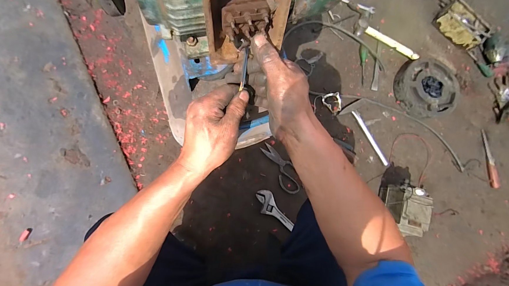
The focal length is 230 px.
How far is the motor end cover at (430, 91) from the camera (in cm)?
85.2
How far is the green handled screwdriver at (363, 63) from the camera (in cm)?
85.6
